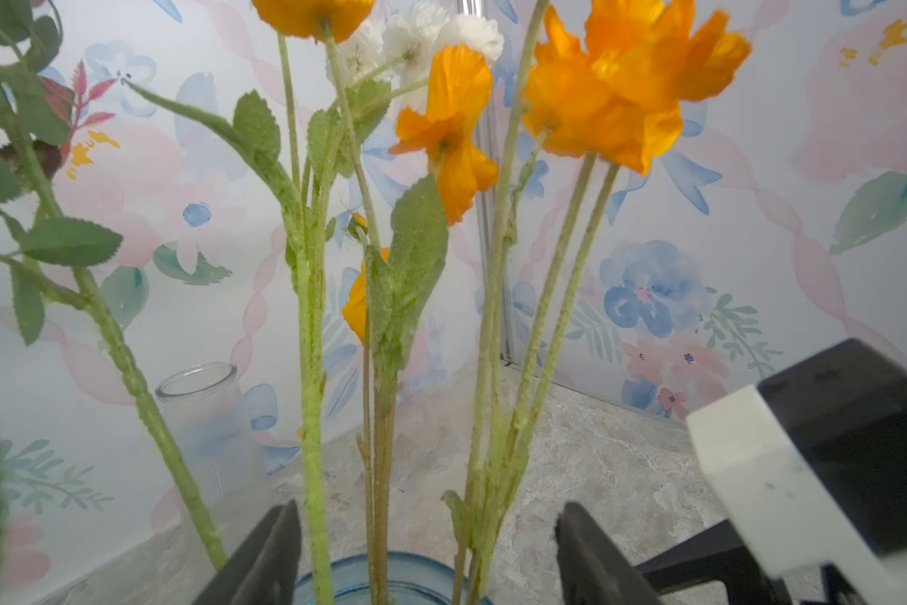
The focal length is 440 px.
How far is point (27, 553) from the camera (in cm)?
46.1
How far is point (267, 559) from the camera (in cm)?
7.6
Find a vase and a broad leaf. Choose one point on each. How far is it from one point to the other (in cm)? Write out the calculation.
Vase: at (421, 580), depth ≈ 16.2 cm
Broad leaf: at (64, 241), depth ≈ 14.1 cm
Difference across the image ≈ 16.1 cm
Depth difference = 16.2 - 14.1 = 2.1 cm
Straight-line distance = √(difference across the image² + depth difference²) = √(16.1² + 2.1²) = 16.2 cm
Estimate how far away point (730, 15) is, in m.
0.493
